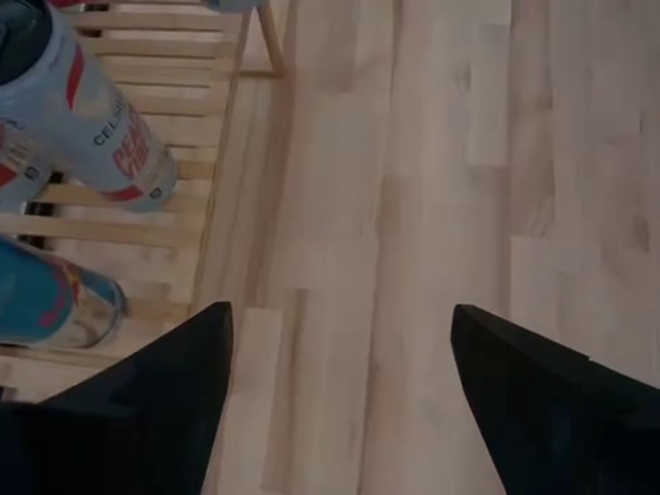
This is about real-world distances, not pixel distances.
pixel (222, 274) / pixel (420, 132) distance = 27.3 centimetres
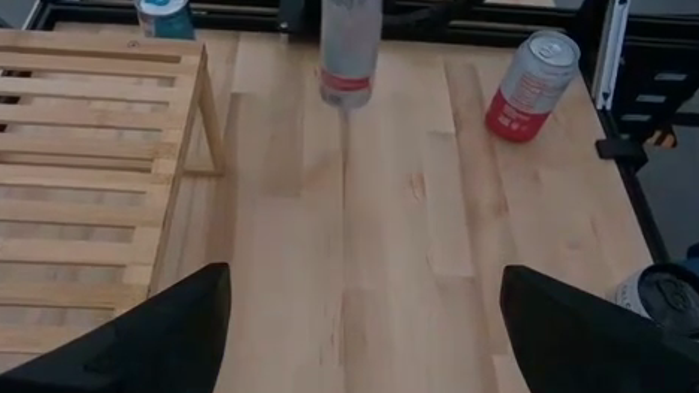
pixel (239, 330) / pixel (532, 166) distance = 38.1 centimetres
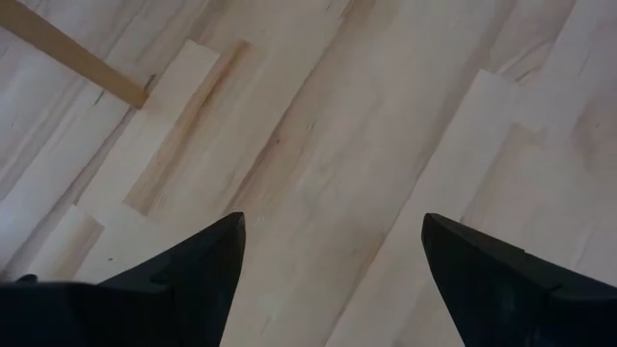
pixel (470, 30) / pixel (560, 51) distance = 8.1 centimetres
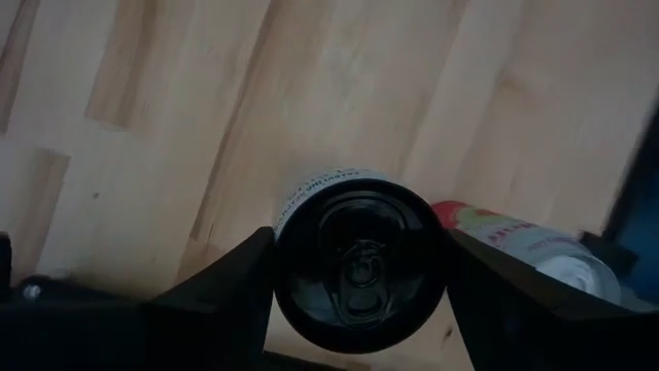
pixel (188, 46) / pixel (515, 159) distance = 26.6 centimetres
